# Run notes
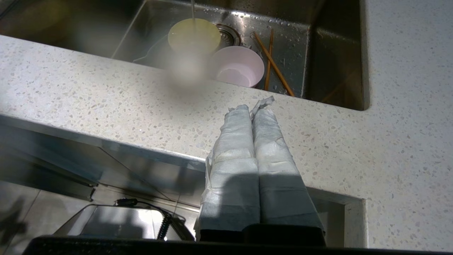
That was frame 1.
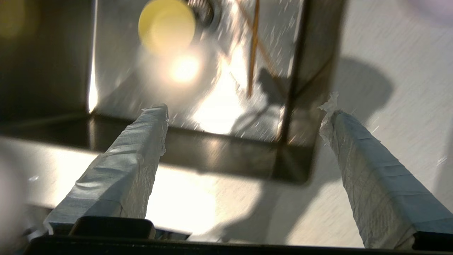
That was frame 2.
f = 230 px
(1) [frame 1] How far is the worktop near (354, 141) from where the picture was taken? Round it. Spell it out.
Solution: nine inches
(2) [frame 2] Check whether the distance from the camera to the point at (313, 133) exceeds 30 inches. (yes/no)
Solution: no
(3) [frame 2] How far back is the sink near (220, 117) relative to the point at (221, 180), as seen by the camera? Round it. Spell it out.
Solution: eight inches
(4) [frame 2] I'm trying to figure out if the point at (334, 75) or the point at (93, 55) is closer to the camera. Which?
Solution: the point at (334, 75)
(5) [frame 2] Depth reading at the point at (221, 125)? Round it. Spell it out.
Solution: twenty-one inches
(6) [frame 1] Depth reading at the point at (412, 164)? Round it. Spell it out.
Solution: nine inches
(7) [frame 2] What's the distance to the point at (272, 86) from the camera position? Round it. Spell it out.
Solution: twenty inches
